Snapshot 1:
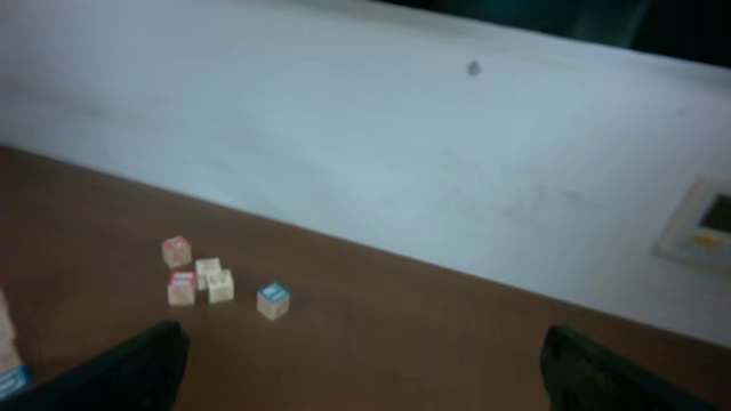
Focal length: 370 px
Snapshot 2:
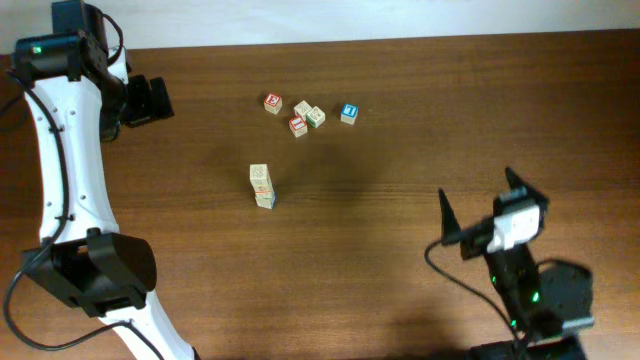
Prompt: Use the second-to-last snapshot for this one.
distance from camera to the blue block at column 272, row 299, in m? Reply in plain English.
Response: Approximately 0.480 m.

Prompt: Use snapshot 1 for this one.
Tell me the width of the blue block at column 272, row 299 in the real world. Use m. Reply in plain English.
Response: Around 0.043 m, I'd say.

